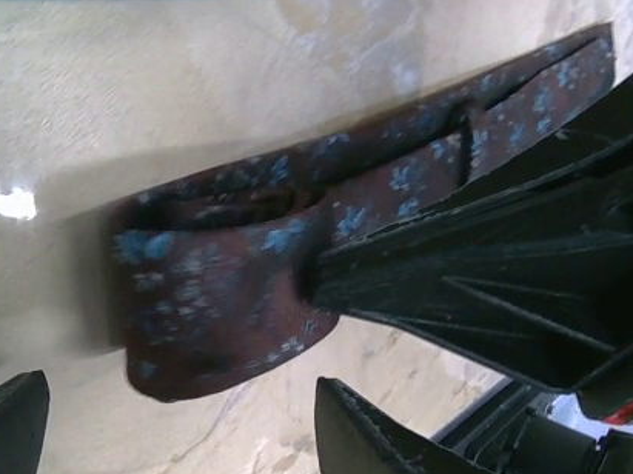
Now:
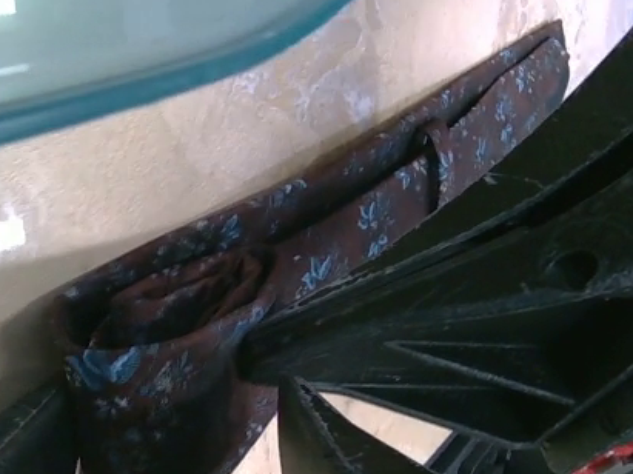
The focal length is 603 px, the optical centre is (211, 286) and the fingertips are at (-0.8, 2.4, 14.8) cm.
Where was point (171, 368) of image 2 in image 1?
[200, 253]
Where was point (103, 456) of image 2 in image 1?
[140, 324]
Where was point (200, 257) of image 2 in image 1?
[253, 189]
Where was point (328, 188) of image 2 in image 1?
[368, 146]
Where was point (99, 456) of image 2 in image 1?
[136, 324]
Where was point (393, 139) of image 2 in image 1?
[432, 112]
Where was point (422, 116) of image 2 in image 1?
[462, 95]
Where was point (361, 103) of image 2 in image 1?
[405, 76]
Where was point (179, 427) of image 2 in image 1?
[203, 308]
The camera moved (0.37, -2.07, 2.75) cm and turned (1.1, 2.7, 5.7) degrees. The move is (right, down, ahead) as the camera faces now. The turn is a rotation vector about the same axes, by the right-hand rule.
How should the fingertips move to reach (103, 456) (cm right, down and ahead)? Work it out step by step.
Match in image 1: (140, 324)
Lens distortion: small
With the camera's turn undone = (140, 324) rotated by (-1.1, -2.7, -5.7) degrees = (116, 344)
Disparity in y = 344 - 456 = -112 px
Pixels from centre = 344 - 286 = 58 px
Depth = (focal length × move down - pixels from centre × move ahead) / disparity = (603 × (-2.07) - 58 × 2.75) / (-112) = (-1248.21 - 159.5) / (-112) = -1407.71 / (-112) = 12.6 cm
Right of the camera = (x - centre x) × depth / focal length = (103 - 211) × 12.6 / 603 = -2.3 cm
Down from the camera = (y - centre y) × depth / focal length = (456 - 286) × 12.6 / 603 = 3.6 cm
Offset = (right, down, depth) - fingertips = (-2.3, 3.6, 12.6) - (-0.8, 2.4, 14.8) = (-1.5, 1.2, -2.2) cm
Is that point where the fingertips would close? yes
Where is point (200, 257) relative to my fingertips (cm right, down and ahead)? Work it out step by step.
Match in image 1: (253, 189)
Lens distortion: small
With the camera's turn undone = (253, 189) rotated by (-1.1, -2.7, -5.7) degrees = (215, 199)
Disparity in y = 199 - 257 = -58 px
Pixels from centre = 199 - 286 = -87 px
Depth = (focal length × move down - pixels from centre × move ahead) / disparity = (603 × (-2.07) - (-87) × 2.75) / (-58) = (-1248.21 - (-239.25)) / (-58) = -1008.96 / (-58) = 17.4 cm
Right of the camera = (x - centre x) × depth / focal length = (200 - 211) × 17.4 / 603 = -0.3 cm
Down from the camera = (y - centre y) × depth / focal length = (257 - 286) × 17.4 / 603 = -0.8 cm
Offset = (right, down, depth) - fingertips = (-0.3, -0.8, 17.4) - (-0.8, 2.4, 14.8) = (0.5, -3.2, 2.6) cm
Is that point where the fingertips would close? no
